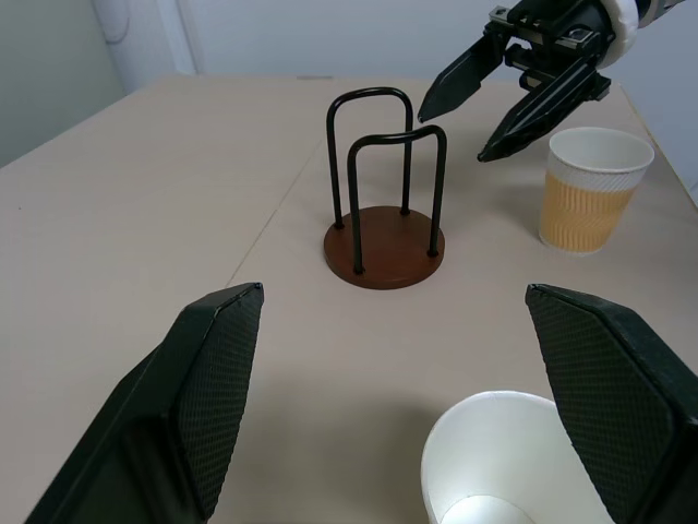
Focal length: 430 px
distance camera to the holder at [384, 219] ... 389 mm.
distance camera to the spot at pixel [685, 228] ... 364 mm.
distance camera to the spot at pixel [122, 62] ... 888 mm.
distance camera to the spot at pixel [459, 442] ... 178 mm.
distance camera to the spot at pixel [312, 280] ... 348 mm.
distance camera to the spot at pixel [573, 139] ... 341 mm.
